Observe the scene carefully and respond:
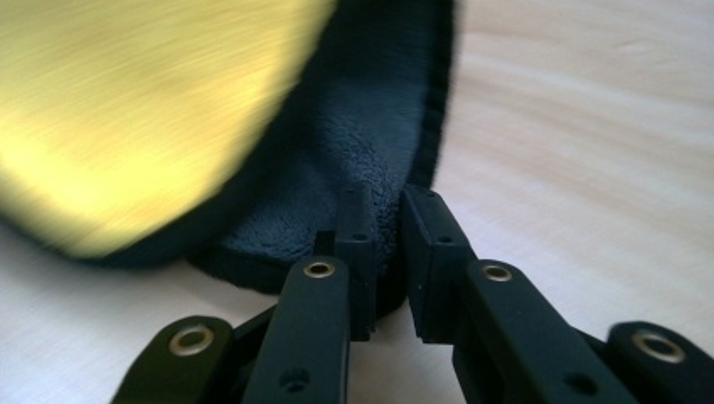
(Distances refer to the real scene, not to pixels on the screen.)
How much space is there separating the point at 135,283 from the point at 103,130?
0.047 meters

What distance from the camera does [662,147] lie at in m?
0.145

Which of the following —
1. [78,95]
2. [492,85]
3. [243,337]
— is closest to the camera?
[243,337]

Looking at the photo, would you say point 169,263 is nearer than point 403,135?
Yes

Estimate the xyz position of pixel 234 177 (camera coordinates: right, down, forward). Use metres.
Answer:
(-0.034, -0.007, 0.103)

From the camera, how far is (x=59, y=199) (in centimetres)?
9.6

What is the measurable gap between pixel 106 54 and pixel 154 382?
125mm

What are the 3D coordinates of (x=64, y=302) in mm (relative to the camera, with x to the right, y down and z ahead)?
(-84, 29, 105)

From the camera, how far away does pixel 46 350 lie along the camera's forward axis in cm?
9.9

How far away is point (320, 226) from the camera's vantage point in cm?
10.1

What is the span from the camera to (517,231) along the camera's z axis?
12.0 centimetres

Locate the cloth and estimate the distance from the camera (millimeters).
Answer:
(354,143), 117 millimeters

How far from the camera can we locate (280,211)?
10.5 cm

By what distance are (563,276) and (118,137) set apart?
0.467ft

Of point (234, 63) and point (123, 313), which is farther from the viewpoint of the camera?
point (234, 63)

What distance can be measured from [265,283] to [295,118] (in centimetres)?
5.6

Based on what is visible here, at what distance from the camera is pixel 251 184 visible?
0.105 meters

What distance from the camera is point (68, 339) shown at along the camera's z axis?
10.1 cm
